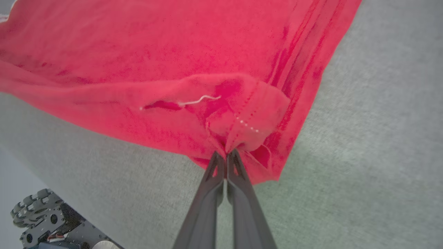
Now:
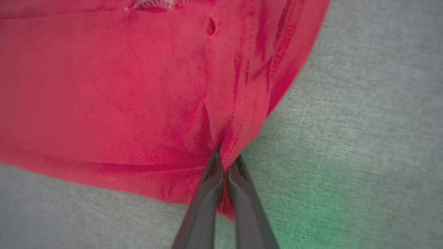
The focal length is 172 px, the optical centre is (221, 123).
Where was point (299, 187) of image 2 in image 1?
[329, 105]
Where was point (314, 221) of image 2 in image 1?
[337, 129]
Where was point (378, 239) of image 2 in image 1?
[381, 149]
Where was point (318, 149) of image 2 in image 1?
[344, 83]
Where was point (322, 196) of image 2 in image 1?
[343, 113]
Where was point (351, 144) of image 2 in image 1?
[366, 83]
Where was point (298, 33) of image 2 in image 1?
[339, 15]
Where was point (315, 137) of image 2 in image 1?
[343, 76]
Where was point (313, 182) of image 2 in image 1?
[339, 103]
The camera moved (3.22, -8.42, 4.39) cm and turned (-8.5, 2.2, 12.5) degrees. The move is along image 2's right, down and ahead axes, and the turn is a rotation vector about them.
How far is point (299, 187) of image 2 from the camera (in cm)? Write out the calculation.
Match in image 1: (329, 105)
Lens distortion: small
Corrected for the turn = (329, 105) rotated by (8.5, -2.2, -12.5) degrees = (315, 57)
Parallax in y = 57 - 187 = -130 px
Pixels from centre = 57 - 123 = -66 px
Depth = (focal length * move down - pixels from centre * move ahead) / parallax = (172 * (-8.42) - (-66) * 4.39) / (-130) = (-1448.24 - (-289.74)) / (-130) = -1158.5 / (-130) = 8.9 cm
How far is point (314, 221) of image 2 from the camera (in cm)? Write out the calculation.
Match in image 1: (337, 129)
Lens distortion: small
Corrected for the turn = (337, 129) rotated by (8.5, -2.2, -12.5) degrees = (325, 79)
Parallax in y = 79 - 221 = -142 px
Pixels from centre = 79 - 123 = -44 px
Depth = (focal length * move down - pixels from centre * move ahead) / parallax = (172 * (-8.42) - (-44) * 4.39) / (-142) = (-1448.24 - (-193.16)) / (-142) = -1255.08 / (-142) = 8.8 cm
